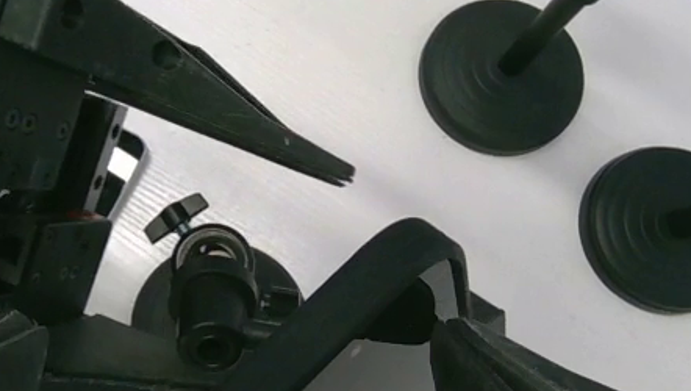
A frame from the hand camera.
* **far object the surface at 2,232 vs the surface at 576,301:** the surface at 576,301
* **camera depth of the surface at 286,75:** 47.2 cm
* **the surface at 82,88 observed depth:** 18.7 cm
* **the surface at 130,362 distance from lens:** 21.2 cm
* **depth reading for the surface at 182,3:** 47.3 cm
